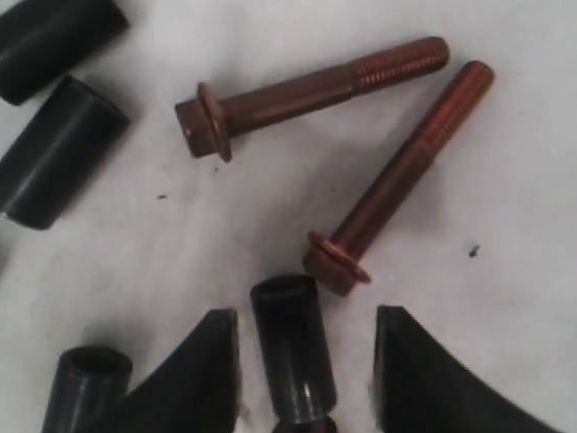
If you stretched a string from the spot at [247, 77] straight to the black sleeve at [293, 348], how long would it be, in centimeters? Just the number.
7.0
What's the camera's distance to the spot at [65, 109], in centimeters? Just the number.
11.4
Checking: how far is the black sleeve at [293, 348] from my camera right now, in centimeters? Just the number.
12.9
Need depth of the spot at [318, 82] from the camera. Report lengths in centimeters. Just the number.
12.7
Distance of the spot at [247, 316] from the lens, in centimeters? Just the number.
14.1
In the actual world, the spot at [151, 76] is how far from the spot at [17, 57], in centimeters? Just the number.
3.0
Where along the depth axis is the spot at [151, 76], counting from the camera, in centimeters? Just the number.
12.9
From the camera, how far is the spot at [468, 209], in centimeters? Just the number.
14.5
